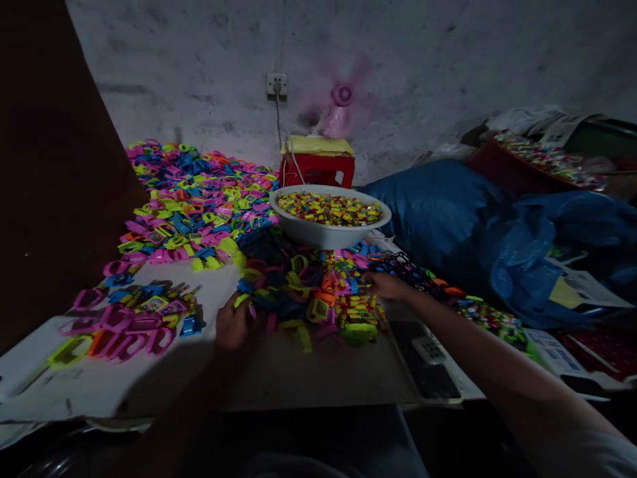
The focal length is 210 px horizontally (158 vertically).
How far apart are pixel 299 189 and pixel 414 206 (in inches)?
14.70

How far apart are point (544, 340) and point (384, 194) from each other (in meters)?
0.64

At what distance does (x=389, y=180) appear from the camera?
0.84 metres

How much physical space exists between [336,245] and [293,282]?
201 mm

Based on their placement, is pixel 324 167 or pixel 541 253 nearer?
pixel 541 253

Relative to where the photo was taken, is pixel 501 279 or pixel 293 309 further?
pixel 501 279

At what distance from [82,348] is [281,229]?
52.4 centimetres

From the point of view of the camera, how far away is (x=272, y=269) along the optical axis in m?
0.53

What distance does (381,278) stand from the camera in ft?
1.65

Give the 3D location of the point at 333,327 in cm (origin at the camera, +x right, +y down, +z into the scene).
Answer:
(2.7, 23.8, 43.0)

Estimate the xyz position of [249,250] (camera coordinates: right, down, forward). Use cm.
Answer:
(-20.0, 4.6, 57.9)

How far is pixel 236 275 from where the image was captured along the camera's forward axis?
53.7 cm

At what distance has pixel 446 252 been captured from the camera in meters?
0.59

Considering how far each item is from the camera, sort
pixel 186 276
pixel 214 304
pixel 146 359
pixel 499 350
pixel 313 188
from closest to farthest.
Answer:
pixel 499 350 → pixel 146 359 → pixel 214 304 → pixel 186 276 → pixel 313 188

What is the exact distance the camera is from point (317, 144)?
2.551ft

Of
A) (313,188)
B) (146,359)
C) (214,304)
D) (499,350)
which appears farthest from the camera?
(313,188)

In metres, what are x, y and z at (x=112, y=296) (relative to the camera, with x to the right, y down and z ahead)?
(-0.441, 0.164, 0.402)

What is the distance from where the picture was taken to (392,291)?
18.52 inches

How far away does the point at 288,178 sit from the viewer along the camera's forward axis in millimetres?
830

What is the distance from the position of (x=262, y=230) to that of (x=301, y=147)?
44.0 cm

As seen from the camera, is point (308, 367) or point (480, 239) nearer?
point (308, 367)

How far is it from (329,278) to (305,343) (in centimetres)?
19.6

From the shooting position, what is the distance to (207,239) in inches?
22.15
